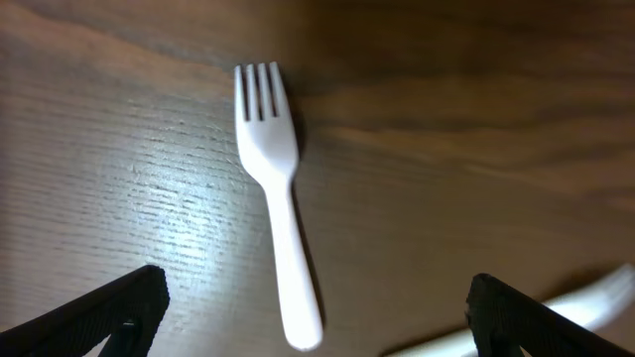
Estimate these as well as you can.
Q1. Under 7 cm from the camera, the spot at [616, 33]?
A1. No

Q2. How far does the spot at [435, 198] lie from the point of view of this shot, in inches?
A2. The spot at [435, 198] sits about 6.3 in away.

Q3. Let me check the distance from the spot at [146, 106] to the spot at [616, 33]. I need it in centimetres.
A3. roughly 20.4 cm

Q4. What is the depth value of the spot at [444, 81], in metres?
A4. I'd say 0.141 m.

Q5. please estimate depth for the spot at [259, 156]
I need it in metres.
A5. Close to 0.138 m.

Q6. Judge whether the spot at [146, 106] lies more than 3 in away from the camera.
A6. Yes

